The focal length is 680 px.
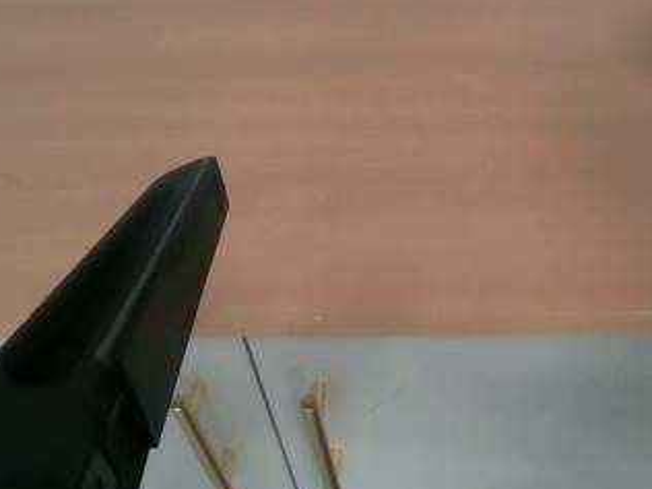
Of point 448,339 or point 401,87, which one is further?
point 401,87

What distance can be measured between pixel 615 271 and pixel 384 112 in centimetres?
21.3

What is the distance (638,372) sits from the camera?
395 millimetres

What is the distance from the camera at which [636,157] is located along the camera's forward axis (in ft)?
1.437

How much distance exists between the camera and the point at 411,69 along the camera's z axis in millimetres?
538

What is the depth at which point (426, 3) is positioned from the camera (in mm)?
611

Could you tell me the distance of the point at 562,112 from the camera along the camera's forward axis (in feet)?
1.573

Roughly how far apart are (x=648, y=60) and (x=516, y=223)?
0.232m

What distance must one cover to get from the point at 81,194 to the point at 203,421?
174mm

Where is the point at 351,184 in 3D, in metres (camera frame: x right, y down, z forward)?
(0.018, -0.041, 0.451)

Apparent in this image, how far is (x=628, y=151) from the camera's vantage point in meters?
0.444

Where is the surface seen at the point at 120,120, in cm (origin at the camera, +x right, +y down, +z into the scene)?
(-15.4, -9.5, 52.6)

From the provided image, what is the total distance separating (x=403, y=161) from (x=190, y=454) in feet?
0.880

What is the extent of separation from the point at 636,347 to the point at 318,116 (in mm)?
280

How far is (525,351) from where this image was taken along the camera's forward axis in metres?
0.378

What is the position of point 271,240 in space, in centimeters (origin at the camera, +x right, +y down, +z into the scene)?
(-3.3, -0.3, 42.3)

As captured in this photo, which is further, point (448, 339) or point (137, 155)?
point (137, 155)

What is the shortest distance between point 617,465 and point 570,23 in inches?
15.05

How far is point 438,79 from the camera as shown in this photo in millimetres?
523

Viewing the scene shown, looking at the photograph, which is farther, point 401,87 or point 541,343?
point 401,87

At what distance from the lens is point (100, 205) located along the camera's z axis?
463 mm
